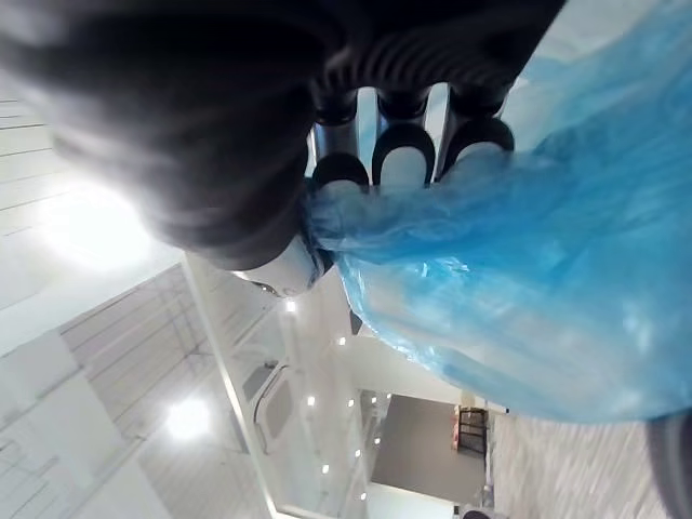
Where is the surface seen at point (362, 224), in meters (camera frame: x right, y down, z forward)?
(0.006, -0.010, 0.073)

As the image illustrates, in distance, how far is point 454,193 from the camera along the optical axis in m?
0.07

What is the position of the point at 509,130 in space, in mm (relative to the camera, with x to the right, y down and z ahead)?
(42, -34, 79)

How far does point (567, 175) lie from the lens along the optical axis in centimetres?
8.1

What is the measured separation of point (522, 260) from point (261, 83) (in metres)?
0.07

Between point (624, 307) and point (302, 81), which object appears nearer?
point (302, 81)

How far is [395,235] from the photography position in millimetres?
72

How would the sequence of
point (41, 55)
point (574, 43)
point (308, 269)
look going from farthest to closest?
1. point (574, 43)
2. point (308, 269)
3. point (41, 55)

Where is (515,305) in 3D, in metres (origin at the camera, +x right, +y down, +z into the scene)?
(0.045, 0.009, 0.082)

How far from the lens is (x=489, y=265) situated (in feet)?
0.26

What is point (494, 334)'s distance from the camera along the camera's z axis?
3.32 inches

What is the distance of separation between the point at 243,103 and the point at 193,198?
0.02m

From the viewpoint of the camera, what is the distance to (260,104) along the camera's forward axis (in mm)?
48

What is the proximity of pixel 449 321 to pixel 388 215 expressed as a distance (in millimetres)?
33

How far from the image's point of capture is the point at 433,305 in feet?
0.27

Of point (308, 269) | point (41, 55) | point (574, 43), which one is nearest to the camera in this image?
point (41, 55)

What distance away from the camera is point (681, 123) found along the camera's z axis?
0.304 ft

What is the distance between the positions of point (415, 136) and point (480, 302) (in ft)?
0.14

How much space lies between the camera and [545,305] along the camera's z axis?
3.23 inches

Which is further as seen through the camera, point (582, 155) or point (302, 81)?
point (582, 155)

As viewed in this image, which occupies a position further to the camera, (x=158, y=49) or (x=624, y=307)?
(x=624, y=307)

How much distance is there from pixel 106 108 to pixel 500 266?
80 millimetres

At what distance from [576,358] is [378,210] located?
6.8 centimetres
